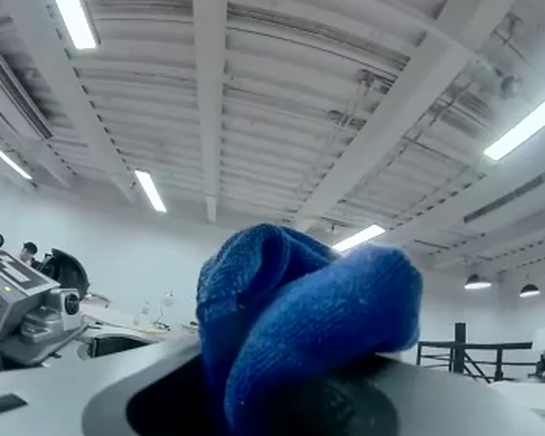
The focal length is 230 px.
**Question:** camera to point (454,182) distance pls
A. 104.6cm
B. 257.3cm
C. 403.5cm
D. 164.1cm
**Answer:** B

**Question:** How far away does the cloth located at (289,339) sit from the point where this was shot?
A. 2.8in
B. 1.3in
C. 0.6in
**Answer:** A

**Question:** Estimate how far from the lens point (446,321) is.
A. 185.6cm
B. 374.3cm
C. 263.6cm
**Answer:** B

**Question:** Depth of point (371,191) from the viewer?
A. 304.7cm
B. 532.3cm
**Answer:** A

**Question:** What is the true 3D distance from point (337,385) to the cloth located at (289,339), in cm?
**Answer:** 2.4cm

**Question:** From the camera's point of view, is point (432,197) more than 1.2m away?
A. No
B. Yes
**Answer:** B

